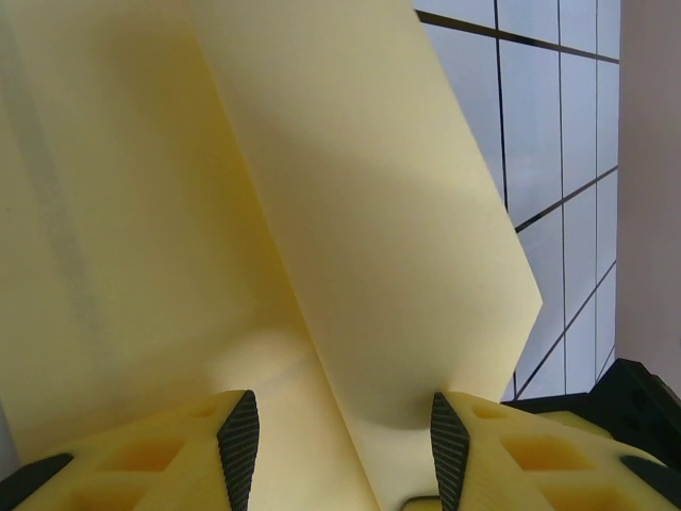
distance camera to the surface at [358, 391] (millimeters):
103
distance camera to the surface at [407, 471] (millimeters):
113
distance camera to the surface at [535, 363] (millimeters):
273
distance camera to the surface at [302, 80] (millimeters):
84
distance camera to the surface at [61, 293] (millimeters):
76
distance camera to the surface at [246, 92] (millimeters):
84
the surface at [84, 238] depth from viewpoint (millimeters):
78
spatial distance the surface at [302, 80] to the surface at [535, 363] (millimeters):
255
